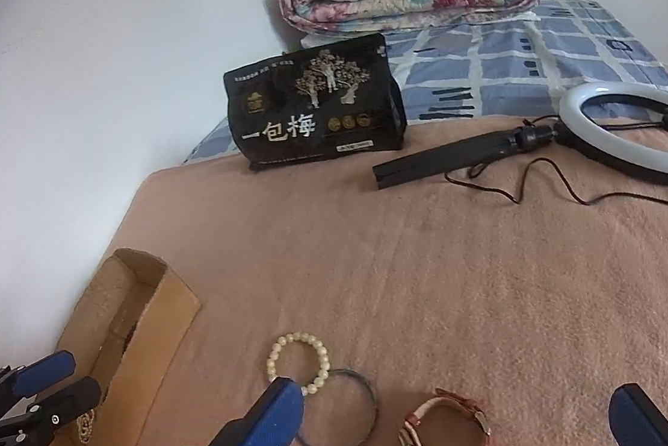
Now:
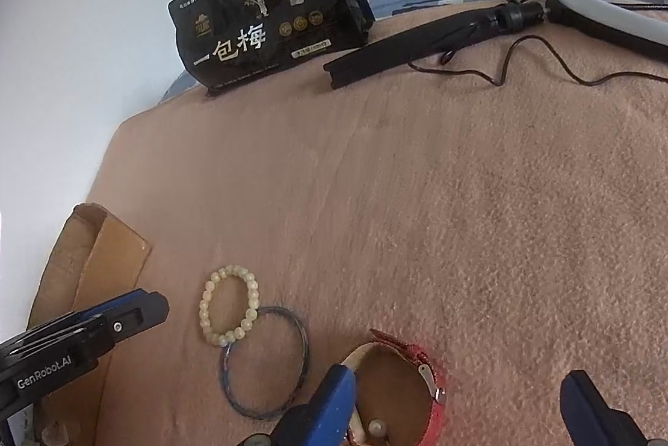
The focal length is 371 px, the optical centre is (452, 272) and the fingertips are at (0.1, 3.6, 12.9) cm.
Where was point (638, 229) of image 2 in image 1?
[621, 319]
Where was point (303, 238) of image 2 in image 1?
[366, 316]
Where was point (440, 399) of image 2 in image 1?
[489, 437]
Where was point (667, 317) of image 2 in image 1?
[641, 378]
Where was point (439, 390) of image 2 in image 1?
[489, 430]
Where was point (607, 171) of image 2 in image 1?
[599, 276]
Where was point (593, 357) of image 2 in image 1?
[590, 406]
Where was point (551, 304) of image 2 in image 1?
[561, 372]
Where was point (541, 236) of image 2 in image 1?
[554, 325]
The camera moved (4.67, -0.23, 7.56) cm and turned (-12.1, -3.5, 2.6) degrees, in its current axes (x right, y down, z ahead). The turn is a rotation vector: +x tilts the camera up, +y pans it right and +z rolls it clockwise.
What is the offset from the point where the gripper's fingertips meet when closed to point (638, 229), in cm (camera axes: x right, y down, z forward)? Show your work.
Match in image 1: (621, 319)
Lens distortion: too large to triangulate
Depth ≈ 18.8 cm
Right of the camera ≈ 10.4 cm
Down from the camera ≈ -2.4 cm
Offset = (right, down, depth) - fingertips = (10.4, -2.4, 18.8) - (0.1, 3.6, 12.9) = (10.3, -6.0, 5.9) cm
Would closing now pinch that exact spot? no
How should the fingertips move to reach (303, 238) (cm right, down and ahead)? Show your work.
Match in image 1: (366, 316)
Lens distortion: too large to triangulate
Depth ≈ 23.2 cm
Right of the camera ≈ -9.9 cm
Down from the camera ≈ -2.3 cm
Offset = (right, down, depth) - fingertips = (-9.9, -2.3, 23.2) - (0.1, 3.6, 12.9) = (-10.0, -5.9, 10.3) cm
Would closing now pinch that exact spot? no
